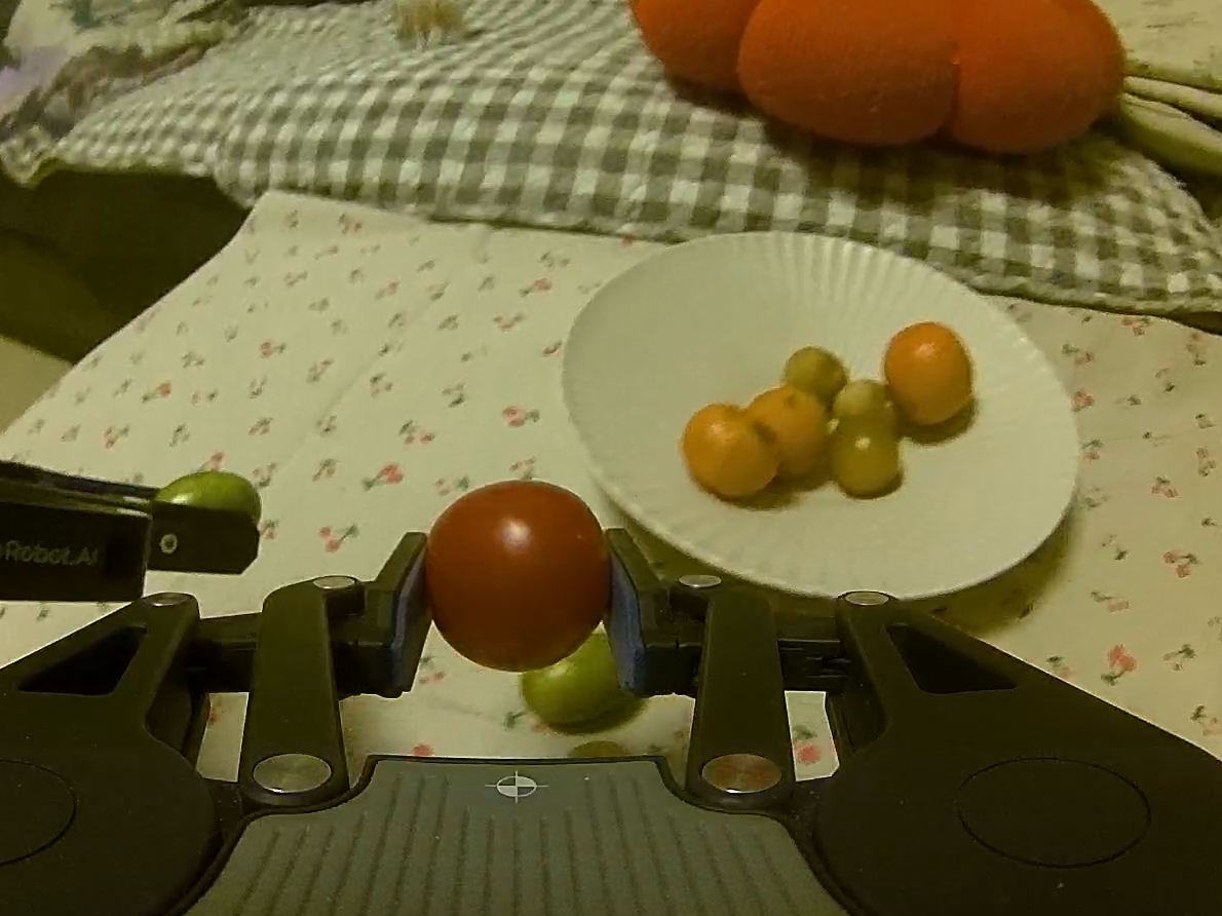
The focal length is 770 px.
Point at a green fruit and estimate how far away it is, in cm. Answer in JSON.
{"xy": [577, 690], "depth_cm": 21.1}
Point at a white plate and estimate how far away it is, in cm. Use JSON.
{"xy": [702, 325], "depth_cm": 33.5}
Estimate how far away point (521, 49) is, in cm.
58.0
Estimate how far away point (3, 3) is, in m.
1.103
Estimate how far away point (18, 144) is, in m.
0.719
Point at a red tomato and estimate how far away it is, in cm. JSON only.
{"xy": [514, 556], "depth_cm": 11.5}
